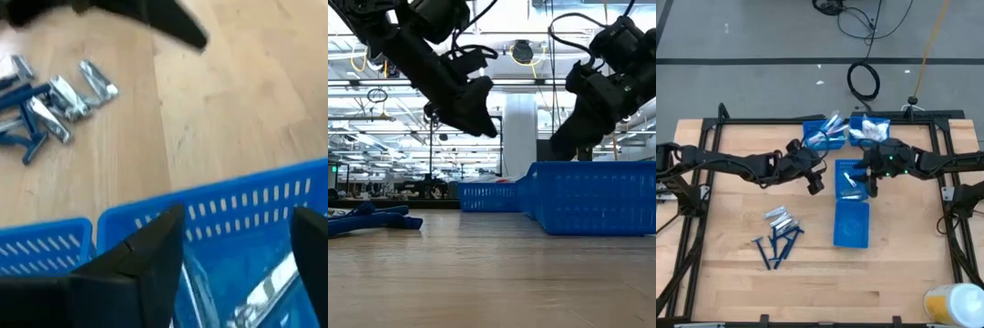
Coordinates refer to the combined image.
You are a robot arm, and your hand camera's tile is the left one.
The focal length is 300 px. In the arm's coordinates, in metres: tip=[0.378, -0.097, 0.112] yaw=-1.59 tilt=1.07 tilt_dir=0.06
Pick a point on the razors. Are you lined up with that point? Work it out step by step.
Razors: pixel (9, 100)
Going straight down, the gripper lands at: (247, 300)
Offset right in the image ≈ -0.252 m
Offset up in the image ≈ 0.220 m
Image right, in the arm's axes = (cos(yaw), sin(yaw)) = (cos(-1.59), sin(-1.59)) = (-0.019, -1.000)
Image up, in the arm's axes = (-sin(yaw), cos(yaw)) = (1.000, -0.019)
Move = offset right × image right + offset up × image up = -0.252 × (-0.019, -1.000) + 0.220 × (1.000, -0.019) = (0.225, 0.248) m
New position = tip + move = (0.378, -0.097) + (0.225, 0.248) = (0.603, 0.151) m
Distance to move = √(0.225² + 0.248²) = 0.335 m
Lined up (within 0.02 m)? 0.335 ≥ 0.02, so no
